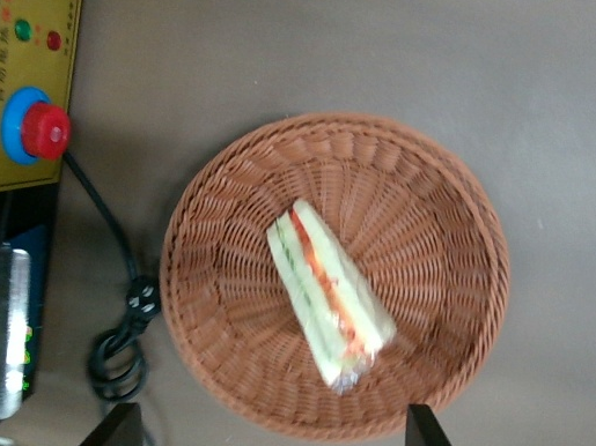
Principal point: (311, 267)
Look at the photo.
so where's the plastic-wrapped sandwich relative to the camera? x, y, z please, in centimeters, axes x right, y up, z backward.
2.6, -4.1, -31.9
